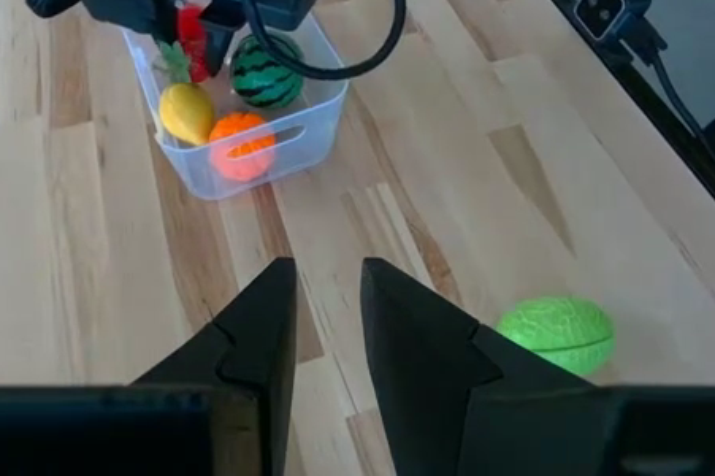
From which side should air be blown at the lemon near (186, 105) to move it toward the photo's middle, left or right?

left

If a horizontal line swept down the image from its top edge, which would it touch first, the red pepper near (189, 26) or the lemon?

the red pepper

